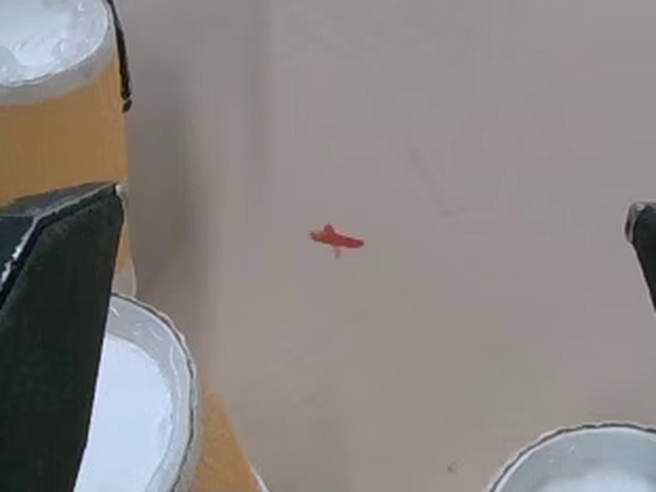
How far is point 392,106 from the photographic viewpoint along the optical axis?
29.0 cm

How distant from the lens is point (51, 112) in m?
0.181

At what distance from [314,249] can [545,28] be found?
138mm

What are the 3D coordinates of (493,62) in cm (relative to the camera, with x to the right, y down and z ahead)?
(6.2, -6.9, 30.5)

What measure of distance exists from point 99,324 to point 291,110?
0.203 meters

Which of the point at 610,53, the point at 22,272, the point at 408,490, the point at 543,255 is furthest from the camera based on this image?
the point at 610,53

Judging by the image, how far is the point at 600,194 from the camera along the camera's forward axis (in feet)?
0.877

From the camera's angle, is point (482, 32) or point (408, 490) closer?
point (408, 490)

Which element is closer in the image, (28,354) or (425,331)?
(28,354)

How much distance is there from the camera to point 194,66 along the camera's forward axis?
298mm

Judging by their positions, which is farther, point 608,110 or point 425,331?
point 608,110

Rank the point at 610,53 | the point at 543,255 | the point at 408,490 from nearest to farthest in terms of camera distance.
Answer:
1. the point at 408,490
2. the point at 543,255
3. the point at 610,53

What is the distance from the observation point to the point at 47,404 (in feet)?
0.245

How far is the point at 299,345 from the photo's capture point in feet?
0.765

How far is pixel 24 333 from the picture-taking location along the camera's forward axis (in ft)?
0.227

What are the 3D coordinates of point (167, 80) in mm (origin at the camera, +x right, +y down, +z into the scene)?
(-57, -59, 293)

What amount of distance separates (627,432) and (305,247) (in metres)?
0.134

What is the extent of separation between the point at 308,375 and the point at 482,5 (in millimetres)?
175

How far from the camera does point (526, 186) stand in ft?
0.884

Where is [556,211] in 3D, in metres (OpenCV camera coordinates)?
(0.072, -0.011, 0.264)

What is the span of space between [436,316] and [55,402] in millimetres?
173

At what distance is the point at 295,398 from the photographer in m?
0.224

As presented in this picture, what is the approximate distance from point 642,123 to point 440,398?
13.0 centimetres
